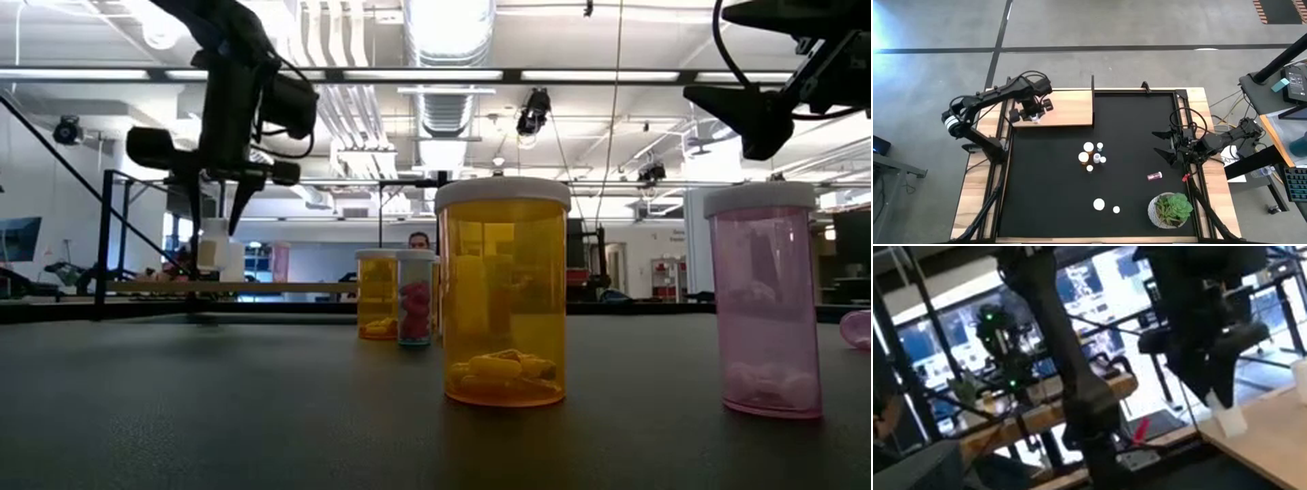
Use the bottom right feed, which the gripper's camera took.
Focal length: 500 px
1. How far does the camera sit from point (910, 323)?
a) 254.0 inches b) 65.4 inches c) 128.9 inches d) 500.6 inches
c) 128.9 inches
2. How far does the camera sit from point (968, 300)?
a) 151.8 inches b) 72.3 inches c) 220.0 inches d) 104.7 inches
a) 151.8 inches
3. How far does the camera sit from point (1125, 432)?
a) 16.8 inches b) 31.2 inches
b) 31.2 inches
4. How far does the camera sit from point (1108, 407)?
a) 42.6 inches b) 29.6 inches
b) 29.6 inches
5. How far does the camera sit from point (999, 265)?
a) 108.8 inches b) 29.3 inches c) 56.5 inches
b) 29.3 inches
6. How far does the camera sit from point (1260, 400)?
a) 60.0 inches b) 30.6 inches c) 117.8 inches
b) 30.6 inches
